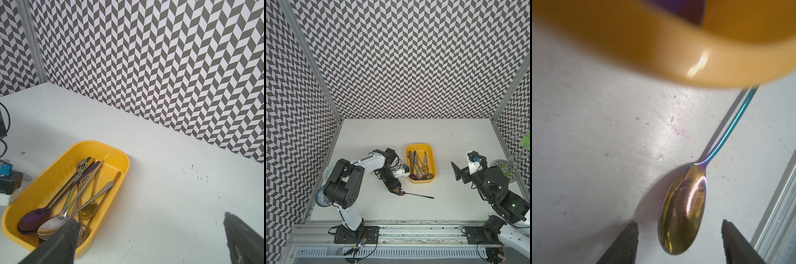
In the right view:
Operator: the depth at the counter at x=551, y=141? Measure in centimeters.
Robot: 6.9 cm.
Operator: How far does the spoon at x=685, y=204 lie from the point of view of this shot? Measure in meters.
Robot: 0.093 m.
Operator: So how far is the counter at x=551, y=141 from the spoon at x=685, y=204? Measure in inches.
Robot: 3.1 in.
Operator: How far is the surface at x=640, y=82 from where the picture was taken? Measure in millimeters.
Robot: 79 mm.
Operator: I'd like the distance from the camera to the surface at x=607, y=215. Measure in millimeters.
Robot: 86 mm.
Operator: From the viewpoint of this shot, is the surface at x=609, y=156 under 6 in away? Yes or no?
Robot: Yes.
